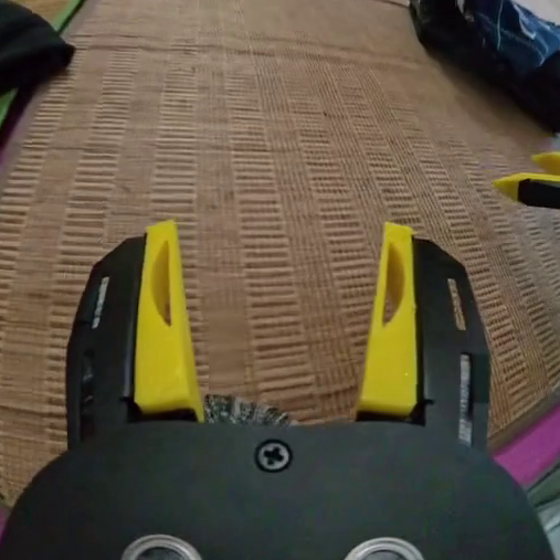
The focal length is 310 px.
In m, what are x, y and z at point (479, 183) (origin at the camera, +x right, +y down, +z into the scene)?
(0.219, -0.096, 0.285)

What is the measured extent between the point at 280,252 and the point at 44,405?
175 mm

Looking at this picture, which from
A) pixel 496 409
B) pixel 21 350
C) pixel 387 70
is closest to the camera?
pixel 21 350

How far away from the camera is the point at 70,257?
6.83 inches

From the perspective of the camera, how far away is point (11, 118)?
0.622 feet

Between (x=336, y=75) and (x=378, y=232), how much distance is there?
0.681ft

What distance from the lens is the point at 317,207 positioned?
0.227m

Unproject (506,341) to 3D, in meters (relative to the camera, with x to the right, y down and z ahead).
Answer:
(0.188, 0.060, 0.221)

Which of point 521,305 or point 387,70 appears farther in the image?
point 387,70

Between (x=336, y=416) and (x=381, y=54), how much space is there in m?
0.444

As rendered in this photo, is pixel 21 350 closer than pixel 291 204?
Yes

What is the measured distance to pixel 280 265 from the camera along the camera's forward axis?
204 mm

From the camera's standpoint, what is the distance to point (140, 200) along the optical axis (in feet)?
0.647

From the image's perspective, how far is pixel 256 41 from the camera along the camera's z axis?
0.296 metres

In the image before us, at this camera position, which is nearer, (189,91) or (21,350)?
(21,350)

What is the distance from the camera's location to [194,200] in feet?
0.676

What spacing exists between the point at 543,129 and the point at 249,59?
0.546m

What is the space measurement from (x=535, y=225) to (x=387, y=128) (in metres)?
0.212

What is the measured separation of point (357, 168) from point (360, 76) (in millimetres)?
160

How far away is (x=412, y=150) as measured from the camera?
27.8cm

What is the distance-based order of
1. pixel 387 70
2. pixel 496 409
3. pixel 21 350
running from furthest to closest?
pixel 387 70, pixel 496 409, pixel 21 350

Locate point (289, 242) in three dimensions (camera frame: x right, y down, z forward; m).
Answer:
(0.007, -0.026, 0.212)

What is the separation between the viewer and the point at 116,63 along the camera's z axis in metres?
0.236
